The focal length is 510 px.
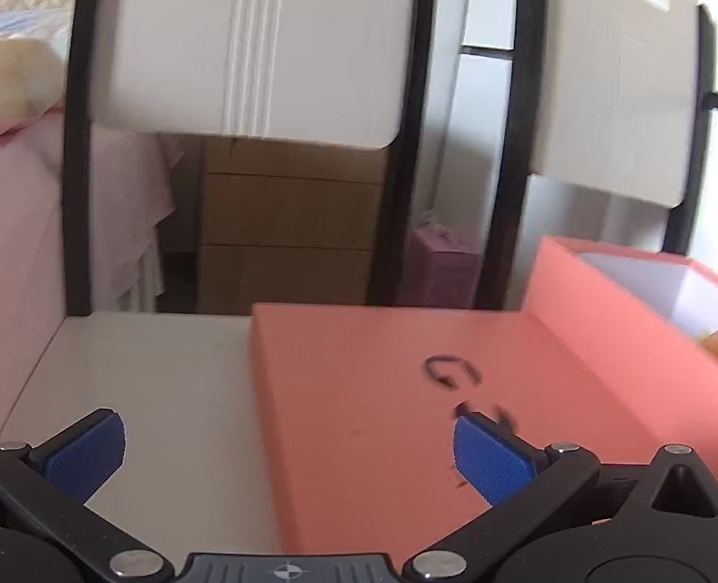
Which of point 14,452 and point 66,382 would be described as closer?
point 14,452

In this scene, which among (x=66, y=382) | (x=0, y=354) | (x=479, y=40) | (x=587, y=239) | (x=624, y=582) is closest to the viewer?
(x=624, y=582)

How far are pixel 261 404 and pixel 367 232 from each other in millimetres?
709

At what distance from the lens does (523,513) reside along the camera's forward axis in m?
0.07

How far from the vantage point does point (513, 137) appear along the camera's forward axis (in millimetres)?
512

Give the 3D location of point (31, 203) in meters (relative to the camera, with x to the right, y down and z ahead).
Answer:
(-0.255, -0.070, 0.341)

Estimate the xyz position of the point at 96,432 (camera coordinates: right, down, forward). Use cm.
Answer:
(-6.2, 3.4, 10.8)

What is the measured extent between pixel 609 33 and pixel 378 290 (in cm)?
41.0

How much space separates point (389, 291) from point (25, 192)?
35.6 centimetres

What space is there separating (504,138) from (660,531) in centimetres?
51.4

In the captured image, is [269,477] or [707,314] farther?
[707,314]

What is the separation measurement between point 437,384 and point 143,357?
0.782 ft

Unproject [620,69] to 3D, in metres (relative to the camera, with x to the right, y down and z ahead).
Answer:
(0.321, -0.259, 0.517)

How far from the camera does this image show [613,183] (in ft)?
1.85

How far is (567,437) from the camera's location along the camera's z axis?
0.35 meters

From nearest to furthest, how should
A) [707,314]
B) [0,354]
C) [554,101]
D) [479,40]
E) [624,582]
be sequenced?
[624,582], [0,354], [554,101], [707,314], [479,40]

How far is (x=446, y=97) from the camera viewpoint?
1.37 m

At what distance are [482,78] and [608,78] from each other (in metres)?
0.77

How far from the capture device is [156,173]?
2.814ft

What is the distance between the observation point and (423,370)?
1.313 ft

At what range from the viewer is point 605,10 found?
0.49 m

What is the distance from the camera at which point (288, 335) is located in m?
0.41

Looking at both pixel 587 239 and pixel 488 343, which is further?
pixel 587 239
